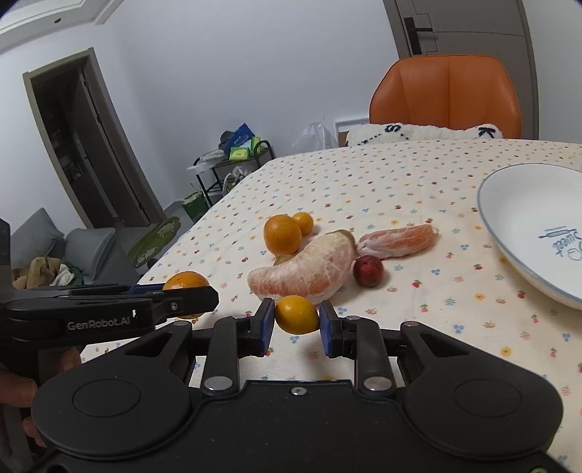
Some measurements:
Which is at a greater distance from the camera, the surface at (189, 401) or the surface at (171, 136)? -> The surface at (171, 136) is more distant.
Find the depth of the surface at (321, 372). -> Maybe 0.16 m.
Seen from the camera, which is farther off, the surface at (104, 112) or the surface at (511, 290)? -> That would be the surface at (104, 112).
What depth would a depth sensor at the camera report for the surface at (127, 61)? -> Around 1.72 m.
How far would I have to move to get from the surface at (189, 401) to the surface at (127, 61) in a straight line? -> I'd say 2.84 m.
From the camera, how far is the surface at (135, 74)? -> That's 1.80 m.
